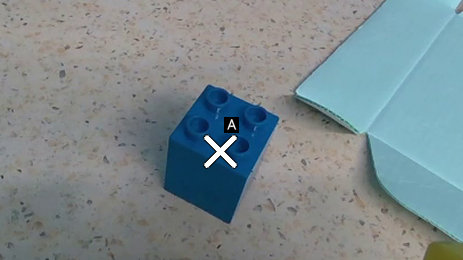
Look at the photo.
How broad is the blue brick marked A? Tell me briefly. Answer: 3.1 centimetres, roughly.
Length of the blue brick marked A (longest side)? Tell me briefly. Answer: That's around 4.8 centimetres.
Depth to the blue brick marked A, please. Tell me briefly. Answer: Close to 15.9 centimetres.
